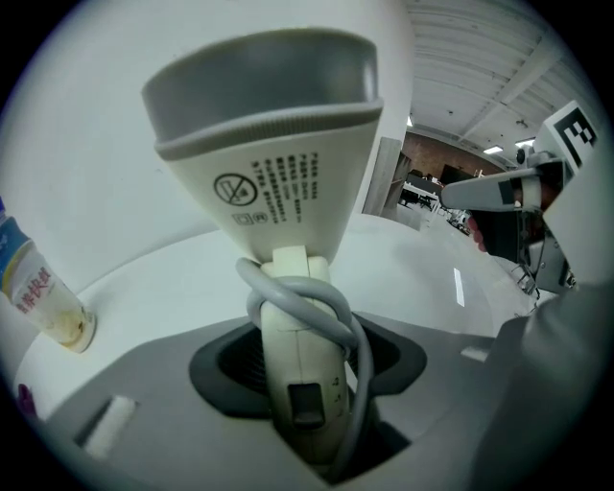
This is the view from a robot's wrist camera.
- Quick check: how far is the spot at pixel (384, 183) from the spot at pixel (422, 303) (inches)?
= 35.9
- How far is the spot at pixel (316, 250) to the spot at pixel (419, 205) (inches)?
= 233.1
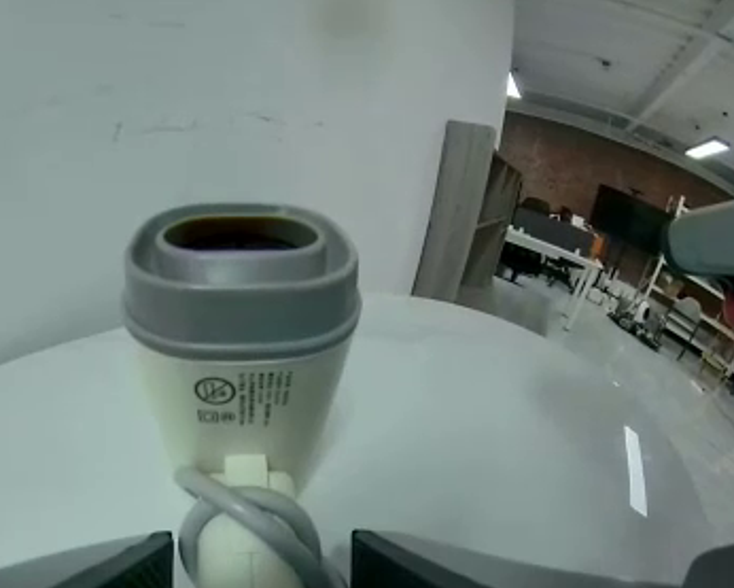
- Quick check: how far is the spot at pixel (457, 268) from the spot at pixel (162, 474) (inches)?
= 39.7
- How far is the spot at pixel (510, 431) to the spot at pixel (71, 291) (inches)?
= 15.2
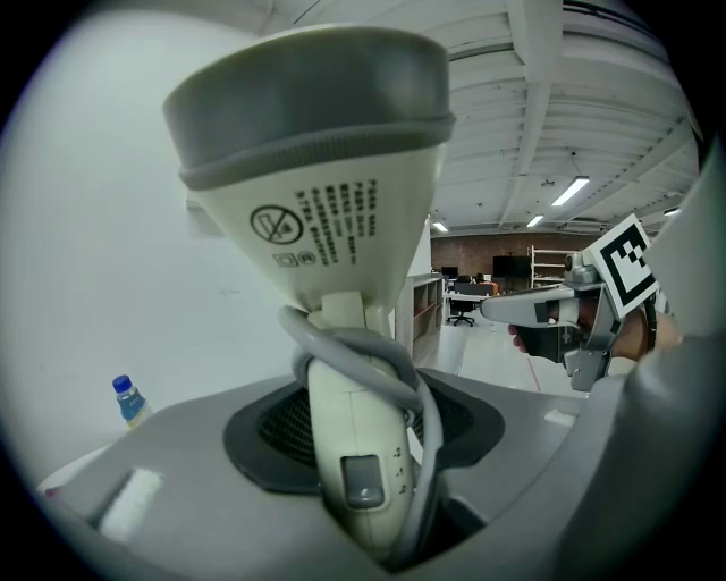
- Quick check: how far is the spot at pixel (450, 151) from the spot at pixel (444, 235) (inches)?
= 165.6
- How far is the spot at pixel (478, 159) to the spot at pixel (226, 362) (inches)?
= 134.5
